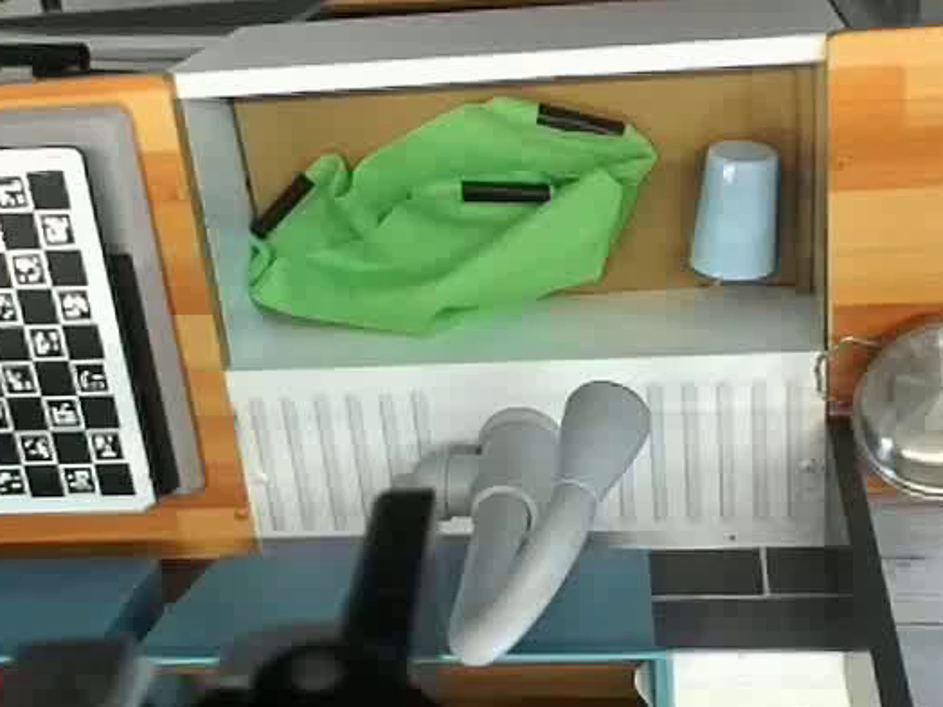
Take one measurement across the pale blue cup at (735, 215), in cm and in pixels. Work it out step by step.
Actual span ≈ 7.8 cm
Endpoints: (734, 283), (737, 141)
Span in the image = √((737 − 734)² + (283 − 141)²) = 142 px
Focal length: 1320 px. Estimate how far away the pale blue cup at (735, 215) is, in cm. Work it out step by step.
Distance = focal length × actual span ÷ span in the image = 1320 × 7.8 ÷ 142 = 72.5 cm
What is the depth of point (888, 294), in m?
0.667
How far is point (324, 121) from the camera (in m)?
0.750
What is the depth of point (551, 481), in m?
0.634
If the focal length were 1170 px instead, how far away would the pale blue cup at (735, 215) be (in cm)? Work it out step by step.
Distance = focal length × actual span ÷ span in the image = 1170 × 7.8 ÷ 142 = 64.3 cm
